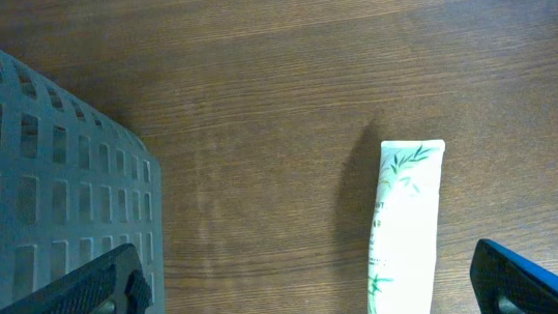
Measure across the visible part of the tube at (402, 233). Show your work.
Real span ≈ 5.8 cm
Endpoints: (370, 231), (437, 236)
Apparent span = √((437 - 370)² + (236 - 231)²) = 67 px
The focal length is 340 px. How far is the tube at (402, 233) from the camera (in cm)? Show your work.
Depth = focal length × real span / apparent span = 340 × 5.8 / 67 = 29.4 cm
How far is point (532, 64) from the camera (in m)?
0.360
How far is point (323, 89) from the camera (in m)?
0.380
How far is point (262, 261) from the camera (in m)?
0.347
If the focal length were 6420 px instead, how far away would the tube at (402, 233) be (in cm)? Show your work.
Depth = focal length × real span / apparent span = 6420 × 5.8 / 67 = 555.8 cm
